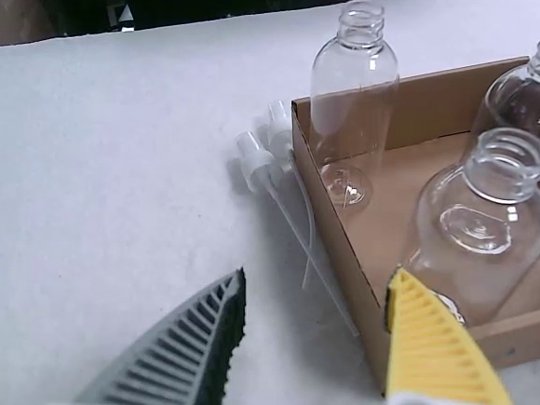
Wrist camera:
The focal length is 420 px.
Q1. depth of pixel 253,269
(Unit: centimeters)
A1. The camera is 22.7 cm from pixel 253,269.

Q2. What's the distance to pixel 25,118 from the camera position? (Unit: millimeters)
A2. The camera is 297 mm from pixel 25,118.

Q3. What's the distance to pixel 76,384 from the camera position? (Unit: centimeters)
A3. Pixel 76,384 sits about 19.5 cm away.

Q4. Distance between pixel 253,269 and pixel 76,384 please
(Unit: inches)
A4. Roughly 3.8 in in a straight line.

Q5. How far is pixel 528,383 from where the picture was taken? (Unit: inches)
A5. Roughly 7.6 in from the viewpoint.

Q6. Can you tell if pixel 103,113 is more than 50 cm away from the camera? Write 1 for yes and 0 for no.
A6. 0

